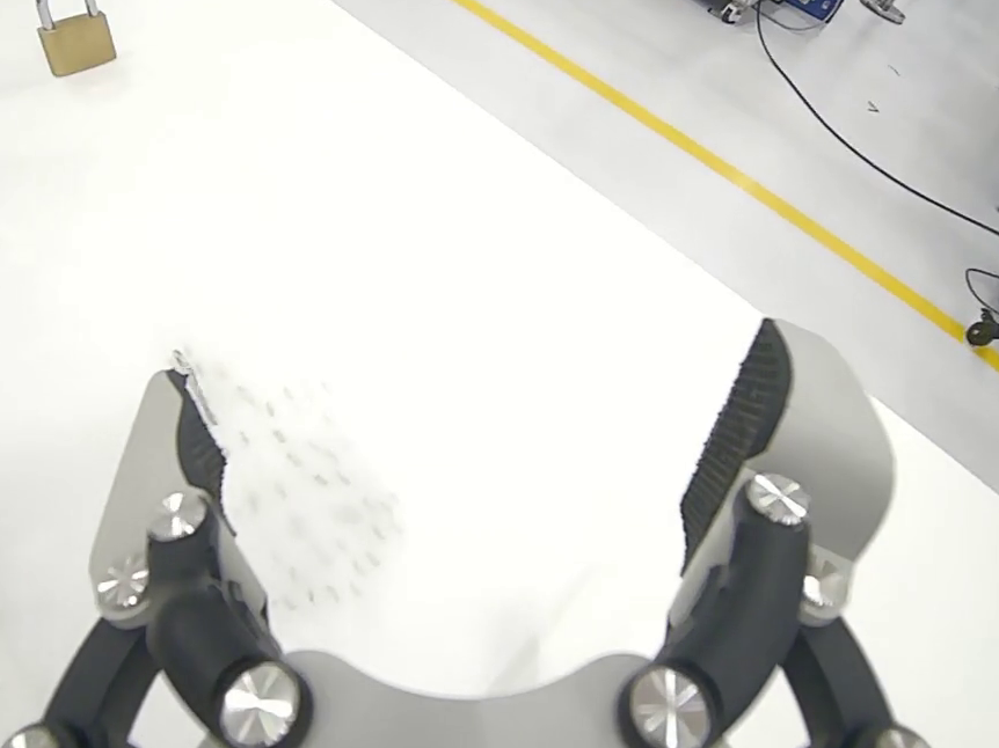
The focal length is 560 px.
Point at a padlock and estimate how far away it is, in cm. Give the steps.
Location: (75, 43)
Edges: (38, 32), (100, 11)
Apparent size = sqrt((100 - 38)**2 + (32 - 11)**2) = 65 px
Real size ~ 4.3 cm
Depth = focal length * real size / apparent size = 560 * 4.3 / 65 = 37.0 cm
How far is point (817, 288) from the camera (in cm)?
161.1
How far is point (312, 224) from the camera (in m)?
0.349
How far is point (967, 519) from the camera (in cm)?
33.5
